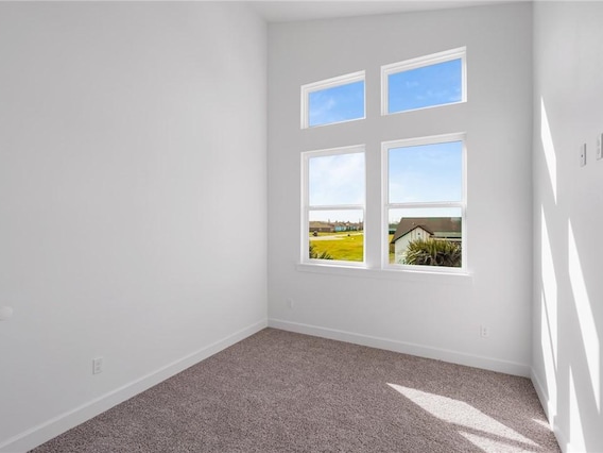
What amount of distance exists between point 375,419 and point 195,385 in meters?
1.38

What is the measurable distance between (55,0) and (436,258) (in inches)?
140

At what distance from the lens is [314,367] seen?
2.93 m

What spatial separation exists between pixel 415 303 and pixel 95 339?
108 inches

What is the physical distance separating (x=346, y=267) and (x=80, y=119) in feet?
8.90

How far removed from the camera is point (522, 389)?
2.57 metres

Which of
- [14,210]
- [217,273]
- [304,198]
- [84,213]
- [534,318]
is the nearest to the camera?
[14,210]

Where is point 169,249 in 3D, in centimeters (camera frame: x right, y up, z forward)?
(-112, -19, 273)

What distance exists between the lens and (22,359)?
1.81 metres

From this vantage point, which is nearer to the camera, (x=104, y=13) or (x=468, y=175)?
(x=104, y=13)

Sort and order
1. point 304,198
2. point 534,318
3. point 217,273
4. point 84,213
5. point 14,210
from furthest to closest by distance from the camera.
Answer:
point 304,198, point 217,273, point 534,318, point 84,213, point 14,210

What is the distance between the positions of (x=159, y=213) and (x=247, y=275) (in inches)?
54.5

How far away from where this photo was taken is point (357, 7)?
11.0 ft

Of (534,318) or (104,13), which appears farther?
(534,318)

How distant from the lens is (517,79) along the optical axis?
280cm

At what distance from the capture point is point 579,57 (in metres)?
1.66

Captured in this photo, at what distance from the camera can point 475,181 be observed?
2981 millimetres

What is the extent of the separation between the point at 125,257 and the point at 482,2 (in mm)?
3632

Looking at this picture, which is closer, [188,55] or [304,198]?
[188,55]

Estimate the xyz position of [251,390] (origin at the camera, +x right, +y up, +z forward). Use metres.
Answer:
(-0.39, -1.26, 2.50)

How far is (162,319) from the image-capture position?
268cm

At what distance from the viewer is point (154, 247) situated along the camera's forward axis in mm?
2592

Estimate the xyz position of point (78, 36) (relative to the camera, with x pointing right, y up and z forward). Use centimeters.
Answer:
(-144, 122, 205)
